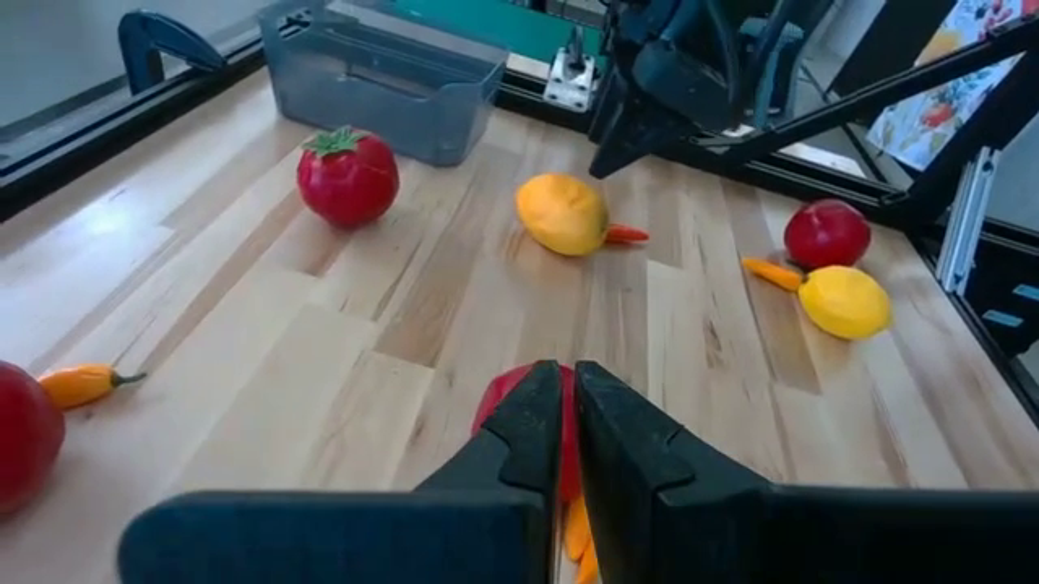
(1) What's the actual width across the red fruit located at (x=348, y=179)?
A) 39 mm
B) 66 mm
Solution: B
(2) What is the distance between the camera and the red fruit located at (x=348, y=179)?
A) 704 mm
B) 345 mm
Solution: B
